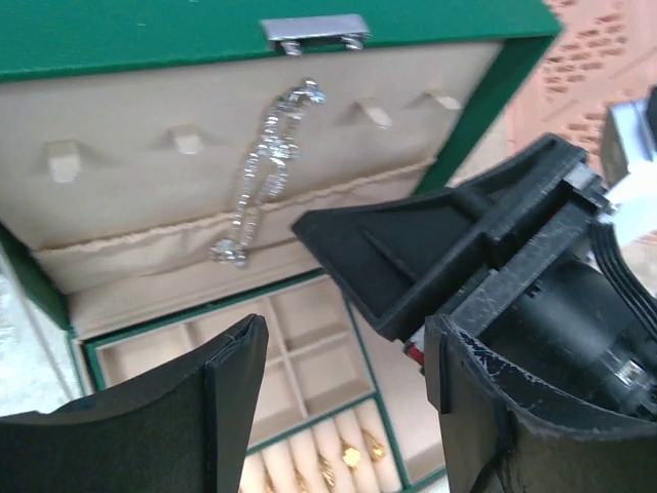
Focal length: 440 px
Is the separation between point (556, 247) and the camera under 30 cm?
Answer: Yes.
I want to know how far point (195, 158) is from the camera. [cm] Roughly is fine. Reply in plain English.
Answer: Point (195, 158) is at a depth of 19 cm.
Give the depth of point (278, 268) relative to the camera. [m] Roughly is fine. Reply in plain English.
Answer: Point (278, 268) appears at a camera distance of 0.28 m.
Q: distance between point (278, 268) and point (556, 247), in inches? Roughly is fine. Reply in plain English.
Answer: distance from point (278, 268) to point (556, 247) is roughly 7 in
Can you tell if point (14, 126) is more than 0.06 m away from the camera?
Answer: Yes.
